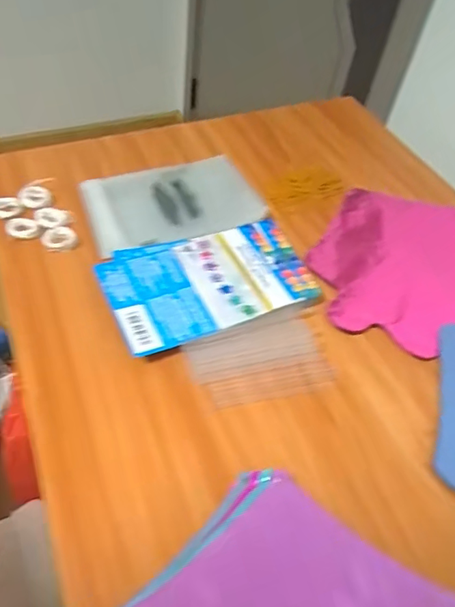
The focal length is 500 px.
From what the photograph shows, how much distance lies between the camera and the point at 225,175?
0.63 metres

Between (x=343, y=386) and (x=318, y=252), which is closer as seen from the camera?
(x=343, y=386)

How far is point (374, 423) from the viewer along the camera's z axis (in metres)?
0.43

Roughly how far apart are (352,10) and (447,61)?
0.25 m

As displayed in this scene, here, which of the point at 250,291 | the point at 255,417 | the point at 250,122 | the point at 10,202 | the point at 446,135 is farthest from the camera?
the point at 446,135

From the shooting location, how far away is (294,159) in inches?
28.78

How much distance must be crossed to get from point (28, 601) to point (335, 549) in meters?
0.35

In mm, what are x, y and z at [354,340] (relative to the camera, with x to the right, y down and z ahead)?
(121, 35, 489)

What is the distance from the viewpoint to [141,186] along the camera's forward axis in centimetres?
57.4

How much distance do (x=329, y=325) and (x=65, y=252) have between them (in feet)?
0.92

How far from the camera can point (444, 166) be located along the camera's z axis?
107.9 centimetres

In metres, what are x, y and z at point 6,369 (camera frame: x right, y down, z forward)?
(-0.525, 0.156, 1.167)

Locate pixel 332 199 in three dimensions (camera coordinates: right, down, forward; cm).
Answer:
(12.9, -12.9, 62.1)

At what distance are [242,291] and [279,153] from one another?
1.034 ft

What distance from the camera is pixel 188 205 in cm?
58.7

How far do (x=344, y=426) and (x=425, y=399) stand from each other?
83 millimetres

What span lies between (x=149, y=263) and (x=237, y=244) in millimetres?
99

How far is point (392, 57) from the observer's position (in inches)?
36.03

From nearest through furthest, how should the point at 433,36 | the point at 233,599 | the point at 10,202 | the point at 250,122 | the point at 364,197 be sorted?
the point at 233,599
the point at 10,202
the point at 364,197
the point at 250,122
the point at 433,36

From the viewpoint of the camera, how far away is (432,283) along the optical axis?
53.6cm

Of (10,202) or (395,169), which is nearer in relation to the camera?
(10,202)

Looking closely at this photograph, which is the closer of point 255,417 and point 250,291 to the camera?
point 255,417

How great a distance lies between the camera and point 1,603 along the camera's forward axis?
0.50 meters
